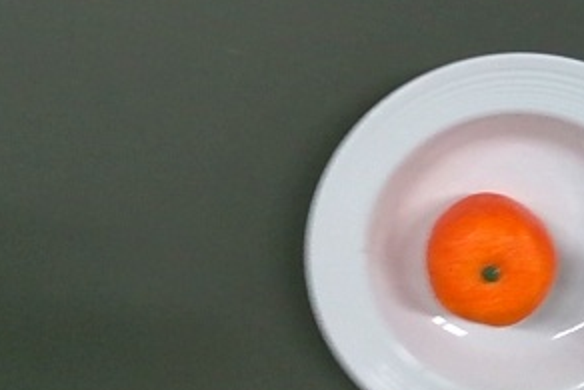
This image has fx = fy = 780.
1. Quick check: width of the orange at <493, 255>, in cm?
Somewhere near 7cm.
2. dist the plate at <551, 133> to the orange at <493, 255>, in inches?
About 3in apart.
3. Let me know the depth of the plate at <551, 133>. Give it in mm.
It's roughly 412mm from the lens.
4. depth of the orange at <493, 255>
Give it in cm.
Its depth is about 39cm.
